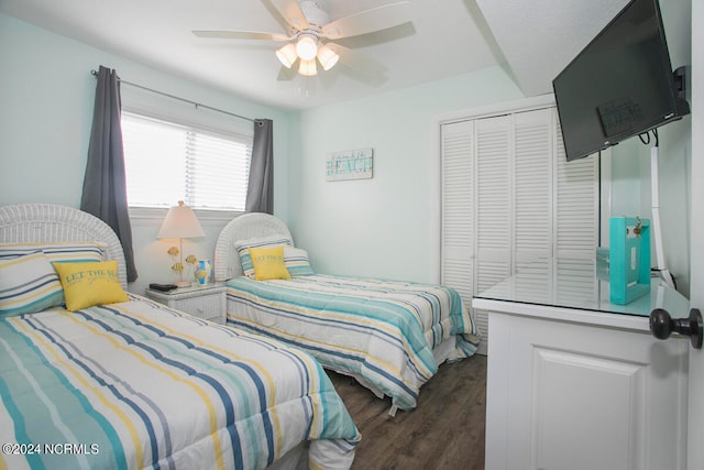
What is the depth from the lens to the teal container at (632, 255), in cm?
104.9
